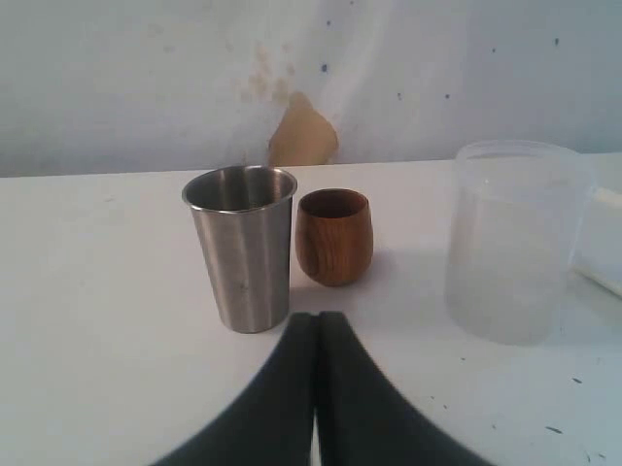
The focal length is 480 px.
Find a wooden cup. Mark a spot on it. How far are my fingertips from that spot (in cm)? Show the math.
Where the fingertips would meet: at (315, 338), depth ≈ 12.0 cm
Wooden cup: at (333, 227), depth ≈ 42.4 cm
Forward = object depth − fingertip depth = 42.4 − 12.0 = 30.4 cm
Right of the fingertips ≈ 2.0 cm
Down from the fingertips ≈ -1.7 cm
Straight-line distance = √(forward² + right² + down²) = √(30.4² + 2.0² + (-1.7)²) = 30.5 cm
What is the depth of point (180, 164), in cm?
75.7
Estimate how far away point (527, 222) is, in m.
0.319
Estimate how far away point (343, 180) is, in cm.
69.4
